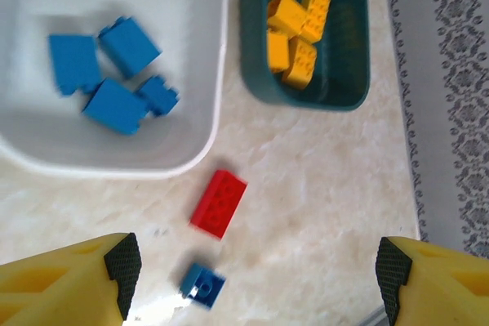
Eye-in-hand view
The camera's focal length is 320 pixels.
- After applying np.flipud to the image, which would appear lower, the small blue brick at x=202, y=284 or the red brick at x=219, y=203?
= the red brick
- Suppose a haze effect is added that grows stronger toward the bottom of the picture; which of the red brick at x=219, y=203 or the small blue brick at x=202, y=284 looks hazier?
= the small blue brick
